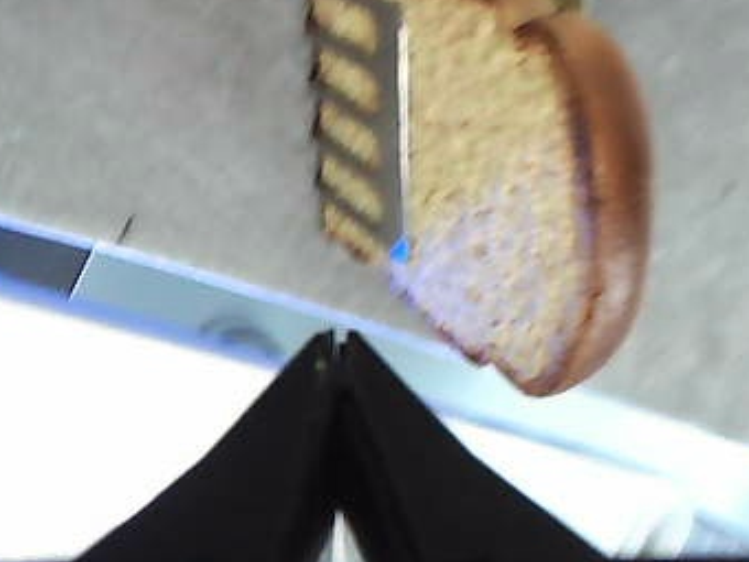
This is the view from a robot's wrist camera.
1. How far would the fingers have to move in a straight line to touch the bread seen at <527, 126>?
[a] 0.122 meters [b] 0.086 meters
[a] 0.122 meters
